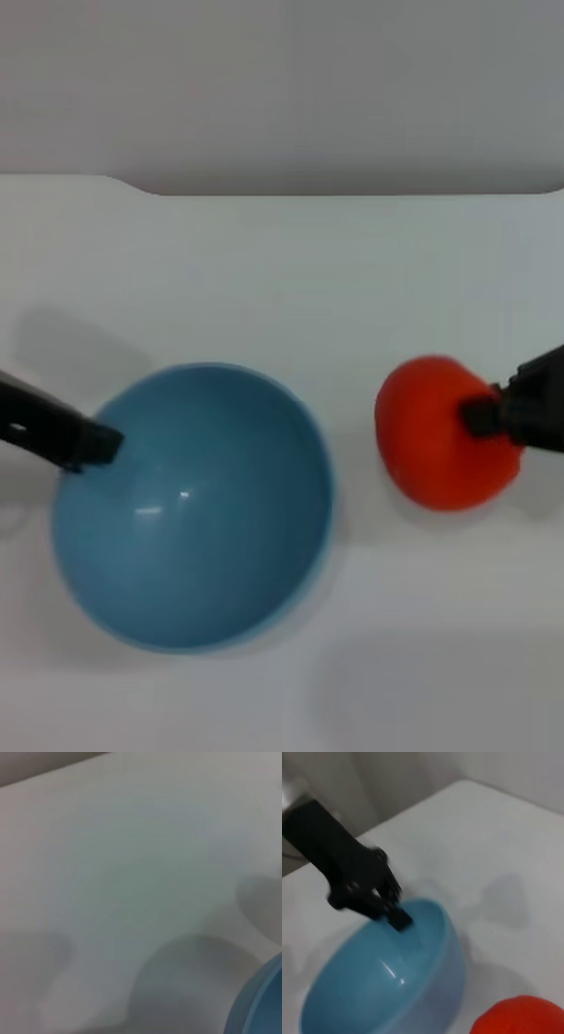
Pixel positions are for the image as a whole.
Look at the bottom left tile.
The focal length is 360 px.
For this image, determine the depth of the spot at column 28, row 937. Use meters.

0.276 m.

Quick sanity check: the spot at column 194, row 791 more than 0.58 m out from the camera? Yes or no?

No.

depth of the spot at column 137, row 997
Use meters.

0.272 m.

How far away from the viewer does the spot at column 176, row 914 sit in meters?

0.316 m.

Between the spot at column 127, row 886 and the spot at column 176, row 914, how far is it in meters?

0.050 m.

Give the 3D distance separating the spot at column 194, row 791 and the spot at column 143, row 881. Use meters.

0.142 m.

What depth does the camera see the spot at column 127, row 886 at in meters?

0.319 m.

